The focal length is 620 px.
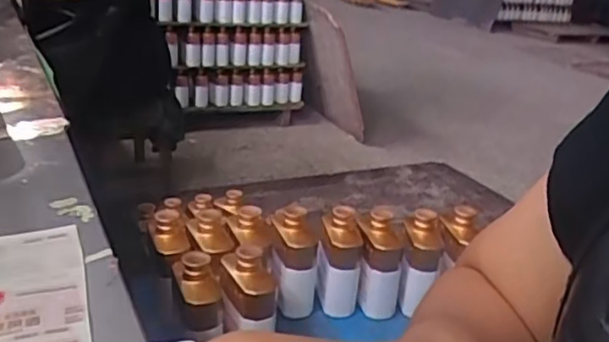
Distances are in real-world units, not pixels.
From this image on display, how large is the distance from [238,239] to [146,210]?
50.1 cm

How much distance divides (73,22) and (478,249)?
1.675m

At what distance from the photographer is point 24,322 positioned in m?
0.430

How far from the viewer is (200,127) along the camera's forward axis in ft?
9.388

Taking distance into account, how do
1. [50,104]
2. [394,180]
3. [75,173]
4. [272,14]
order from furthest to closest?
[272,14]
[394,180]
[50,104]
[75,173]

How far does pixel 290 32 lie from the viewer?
289.5 cm

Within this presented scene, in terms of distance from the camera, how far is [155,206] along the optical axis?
1.435 meters

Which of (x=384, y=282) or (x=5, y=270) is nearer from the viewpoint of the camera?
(x=5, y=270)

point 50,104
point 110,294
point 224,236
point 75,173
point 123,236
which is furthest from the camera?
point 123,236

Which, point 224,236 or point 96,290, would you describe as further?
point 224,236

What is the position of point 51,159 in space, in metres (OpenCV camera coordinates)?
(-0.283, -0.013, 0.692)

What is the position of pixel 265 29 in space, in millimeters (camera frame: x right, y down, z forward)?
(-182, -655, 2865)

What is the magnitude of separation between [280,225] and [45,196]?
0.460 metres

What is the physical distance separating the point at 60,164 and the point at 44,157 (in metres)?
0.041

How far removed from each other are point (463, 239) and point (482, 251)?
71.6cm

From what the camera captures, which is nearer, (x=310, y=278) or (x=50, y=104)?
(x=50, y=104)

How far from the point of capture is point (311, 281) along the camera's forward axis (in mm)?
1043

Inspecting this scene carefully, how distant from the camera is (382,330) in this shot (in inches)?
40.71

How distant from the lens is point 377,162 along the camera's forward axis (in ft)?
8.652

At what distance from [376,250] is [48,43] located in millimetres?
1360

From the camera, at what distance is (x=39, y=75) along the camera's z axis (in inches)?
39.13

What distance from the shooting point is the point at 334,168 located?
8.244 ft

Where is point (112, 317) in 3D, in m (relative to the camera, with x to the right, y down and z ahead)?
(-0.137, 0.104, 0.442)
